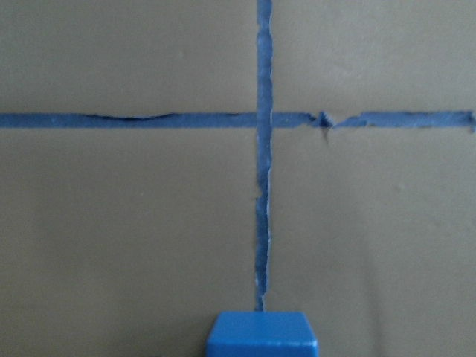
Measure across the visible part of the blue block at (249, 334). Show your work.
Physical size ≈ 4.8 cm
Opposite edges: (210, 334), (313, 334)
Size in the image = 313 - 210 = 103 px
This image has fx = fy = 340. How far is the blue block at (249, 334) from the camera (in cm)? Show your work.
Distance = focal length × physical size / size in the image = 340 × 4.8 / 103 = 15.8 cm
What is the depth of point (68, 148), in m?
0.218
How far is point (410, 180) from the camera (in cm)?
20.7
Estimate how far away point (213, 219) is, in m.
0.209
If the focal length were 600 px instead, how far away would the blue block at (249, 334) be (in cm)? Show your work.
Distance = focal length × physical size / size in the image = 600 × 4.8 / 103 = 28.0 cm
